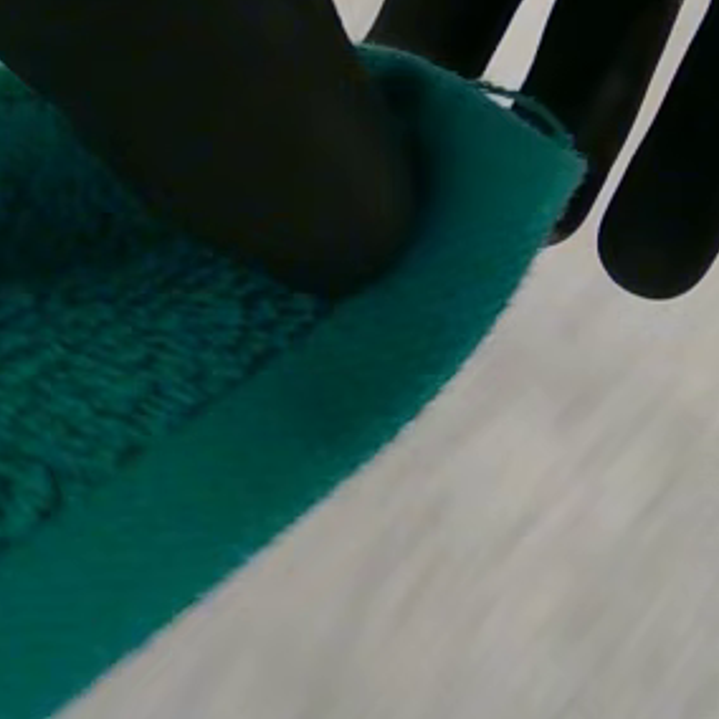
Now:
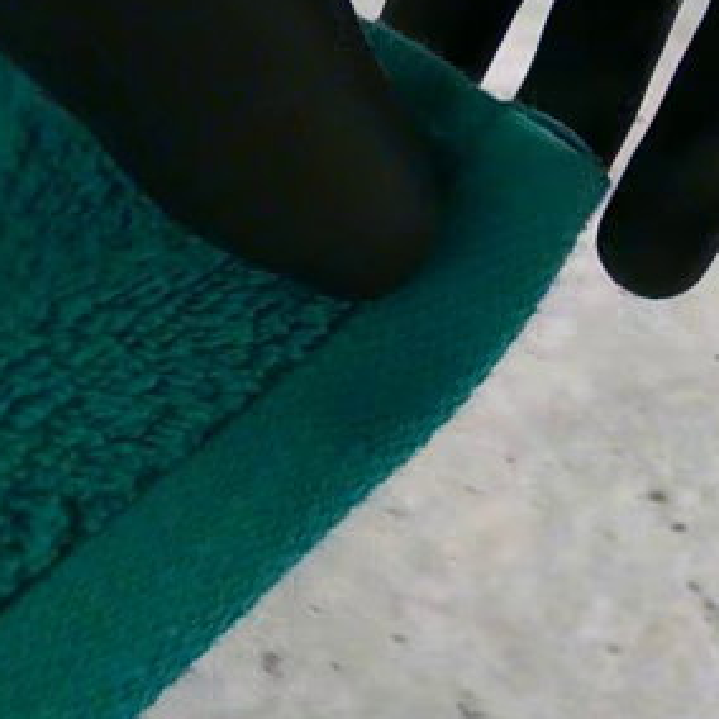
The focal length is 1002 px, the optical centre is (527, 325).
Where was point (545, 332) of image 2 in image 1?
out of view
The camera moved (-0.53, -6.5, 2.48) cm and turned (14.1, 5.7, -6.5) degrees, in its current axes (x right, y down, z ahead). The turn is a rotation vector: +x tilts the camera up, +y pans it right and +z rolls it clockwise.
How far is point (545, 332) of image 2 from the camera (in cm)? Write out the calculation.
Same point in image 1: out of view, so can't triangulate
Estimated depth ~ 67.1 cm
